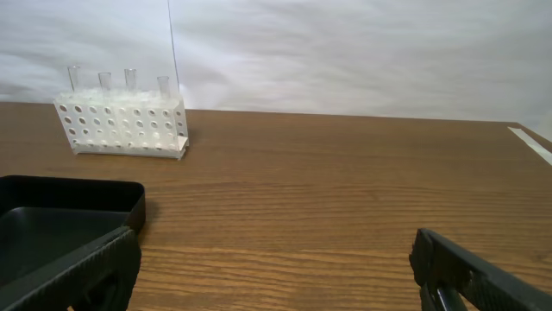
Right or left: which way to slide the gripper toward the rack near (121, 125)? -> Left, that's it.
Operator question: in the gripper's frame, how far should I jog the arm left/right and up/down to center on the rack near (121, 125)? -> It's 232 mm left and 80 mm down in the gripper's frame.
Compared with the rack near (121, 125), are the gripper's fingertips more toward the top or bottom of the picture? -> The gripper's fingertips are nearer the bottom of the picture than the rack near (121, 125).
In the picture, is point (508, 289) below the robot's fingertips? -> Yes.
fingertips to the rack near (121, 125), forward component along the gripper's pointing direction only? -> The rack near (121, 125) is 310 mm ahead.
